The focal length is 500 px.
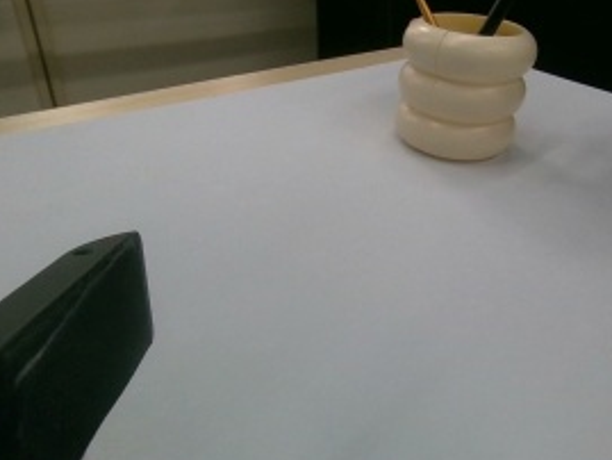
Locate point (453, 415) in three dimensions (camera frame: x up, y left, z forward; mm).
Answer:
(-76, -61, 201)

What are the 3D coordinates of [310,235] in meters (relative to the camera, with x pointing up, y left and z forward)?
(-0.003, -0.003, 0.304)

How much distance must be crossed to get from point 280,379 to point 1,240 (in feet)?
0.620

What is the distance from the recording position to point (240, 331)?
0.238 m

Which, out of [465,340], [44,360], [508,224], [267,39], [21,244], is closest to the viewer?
[44,360]

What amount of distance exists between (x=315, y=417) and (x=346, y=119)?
31.7cm

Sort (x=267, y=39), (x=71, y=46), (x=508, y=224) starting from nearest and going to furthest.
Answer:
(x=508, y=224)
(x=71, y=46)
(x=267, y=39)

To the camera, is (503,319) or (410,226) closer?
(503,319)

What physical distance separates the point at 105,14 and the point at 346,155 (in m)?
1.315

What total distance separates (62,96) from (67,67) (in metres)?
0.086

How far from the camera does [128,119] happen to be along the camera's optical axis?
1.440 feet

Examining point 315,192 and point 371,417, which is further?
point 315,192

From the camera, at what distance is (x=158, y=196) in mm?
335

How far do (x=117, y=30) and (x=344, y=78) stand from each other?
3.785 feet

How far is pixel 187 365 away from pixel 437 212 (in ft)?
0.629

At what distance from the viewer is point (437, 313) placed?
9.88 inches

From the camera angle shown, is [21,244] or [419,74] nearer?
[21,244]

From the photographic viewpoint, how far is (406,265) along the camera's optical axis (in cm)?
28.3

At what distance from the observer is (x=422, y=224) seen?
12.49 inches

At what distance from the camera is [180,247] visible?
0.291 m

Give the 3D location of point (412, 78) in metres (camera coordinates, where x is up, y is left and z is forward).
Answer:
(0.119, -0.084, 0.379)

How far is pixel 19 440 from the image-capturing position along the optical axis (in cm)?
6.0

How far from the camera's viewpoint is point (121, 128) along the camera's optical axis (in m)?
0.423
